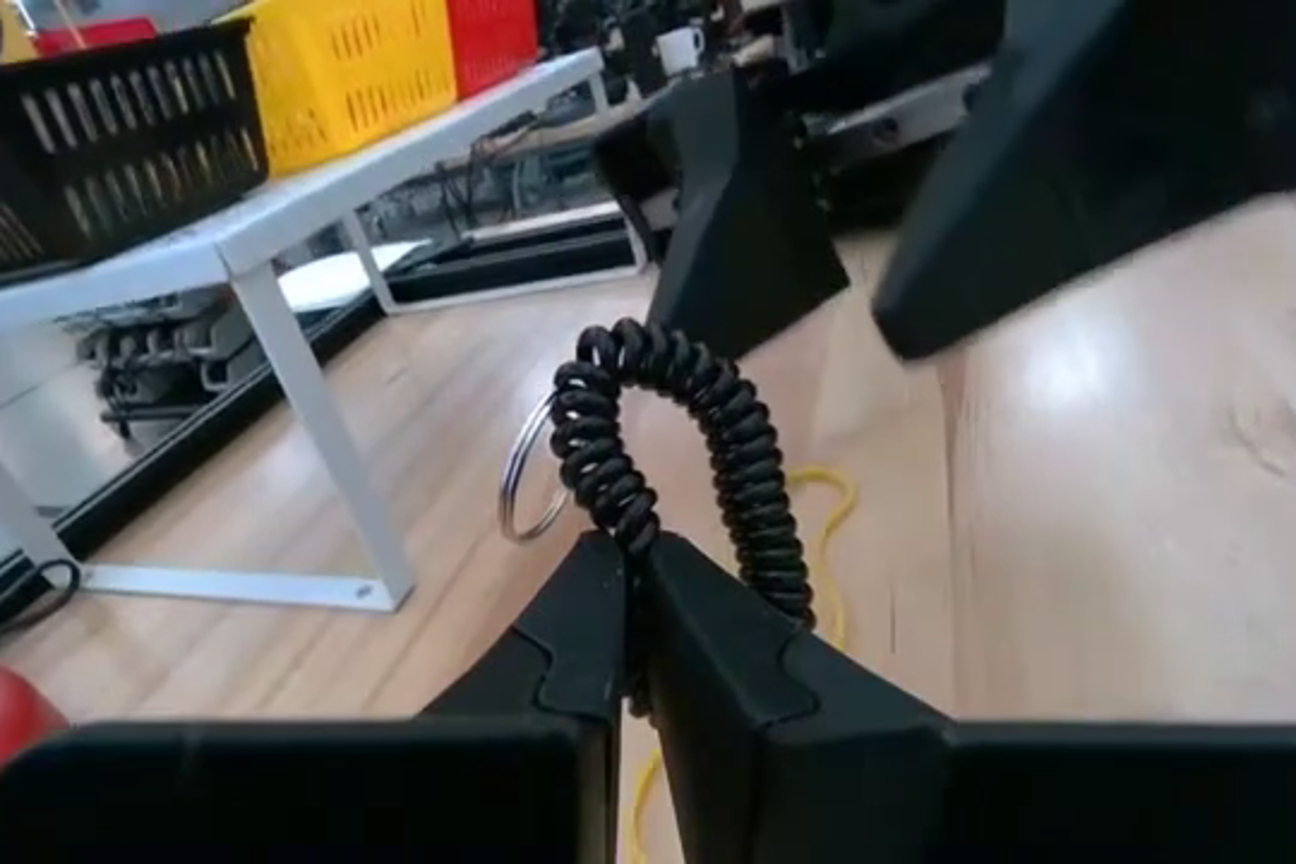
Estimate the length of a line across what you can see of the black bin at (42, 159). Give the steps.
True size ~ 5.7 cm
Edges: (9, 65), (47, 268)
Size in the image = sqrt((47 - 9)**2 + (268 - 65)**2) = 207 px
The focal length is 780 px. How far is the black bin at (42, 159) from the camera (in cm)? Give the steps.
Distance = focal length * true size / size in the image = 780 * 5.7 / 207 = 21.5 cm
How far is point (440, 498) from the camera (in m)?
0.334
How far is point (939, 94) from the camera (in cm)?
15.4
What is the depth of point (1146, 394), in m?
0.253
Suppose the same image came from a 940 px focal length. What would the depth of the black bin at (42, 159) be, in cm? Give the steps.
Distance = focal length * true size / size in the image = 940 * 5.7 / 207 = 25.9 cm
